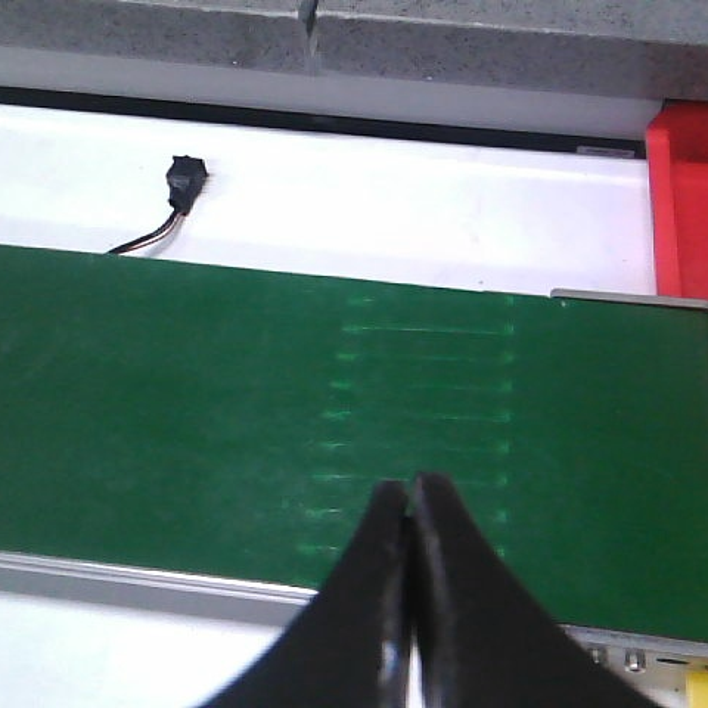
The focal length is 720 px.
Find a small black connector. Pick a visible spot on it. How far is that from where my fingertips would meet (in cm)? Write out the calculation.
Where the fingertips would meet: at (424, 536), depth ≈ 11.7 cm
Small black connector: at (185, 176), depth ≈ 47.0 cm
Ahead = object depth − fingertip depth = 47.0 − 11.7 = 35.3 cm
Right of the fingertips ≈ -14.5 cm
Down from the fingertips ≈ -13.6 cm
Total distance = √(ahead² + right² + down²) = √(35.3² + (-14.5)² + (-13.6)²) = 40.5 cm
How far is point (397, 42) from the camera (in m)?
0.427
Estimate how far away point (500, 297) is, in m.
0.343
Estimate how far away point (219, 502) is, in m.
0.291
